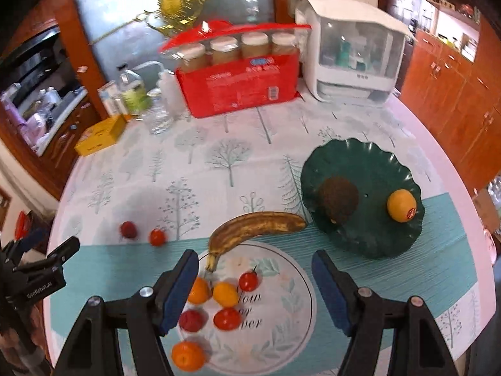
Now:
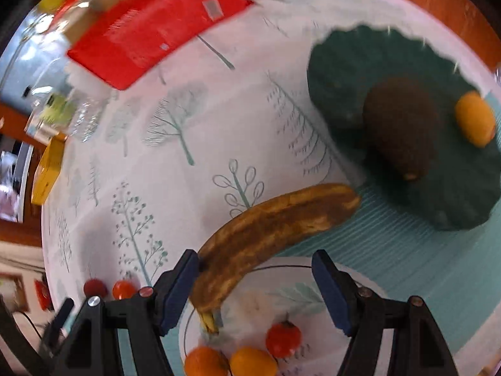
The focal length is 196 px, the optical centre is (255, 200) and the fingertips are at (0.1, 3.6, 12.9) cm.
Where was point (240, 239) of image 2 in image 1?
[248, 221]
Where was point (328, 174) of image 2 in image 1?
[296, 212]
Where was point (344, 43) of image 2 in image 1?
[334, 149]
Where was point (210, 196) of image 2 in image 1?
[236, 204]
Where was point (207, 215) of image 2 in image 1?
[231, 212]
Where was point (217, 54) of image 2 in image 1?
[264, 128]
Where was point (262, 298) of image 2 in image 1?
[245, 259]
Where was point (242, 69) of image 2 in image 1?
[274, 145]
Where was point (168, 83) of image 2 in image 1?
[230, 133]
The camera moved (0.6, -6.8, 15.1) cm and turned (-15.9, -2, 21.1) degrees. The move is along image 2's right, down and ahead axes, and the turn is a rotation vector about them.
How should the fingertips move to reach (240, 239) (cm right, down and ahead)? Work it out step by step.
In image 1: (248, 221)
Lens distortion: small
Without the rotation = (248, 221) rotated by (15.9, 2, -21.1) degrees = (253, 167)
Shift in y = 167 - 239 = -72 px
Pixels from centre = 167 - 200 = -33 px
Depth = (focal length × move down - pixels from centre × move ahead) / shift = (196 × (-6.8) - (-33) × 15.1) / (-72) = (-1332.8 - (-498.3)) / (-72) = -834.5 / (-72) = 11.6 cm
Right of the camera = (x - centre x) × depth / focal length = (240 - 255) × 11.6 / 196 = -0.9 cm
Down from the camera = (y - centre y) × depth / focal length = (239 - 200) × 11.6 / 196 = 2.3 cm
From the fingertips = (right, down, depth) - fingertips = (-0.9, 2.3, 11.6) - (0.1, 3.6, 12.9) = (-1.0, -1.3, -1.3) cm
Would the fingertips close on that exact spot? maybe
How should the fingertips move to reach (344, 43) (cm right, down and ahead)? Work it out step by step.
In image 1: (334, 149)
Lens distortion: too large to triangulate
Estimated depth ≈ 14.0 cm
Right of the camera ≈ 9.4 cm
Down from the camera ≈ -16.4 cm
From the fingertips = (right, down, depth) - fingertips = (9.4, -16.4, 14.0) - (0.1, 3.6, 12.9) = (9.3, -20.0, 1.1) cm
Would the fingertips close on that exact spot? no
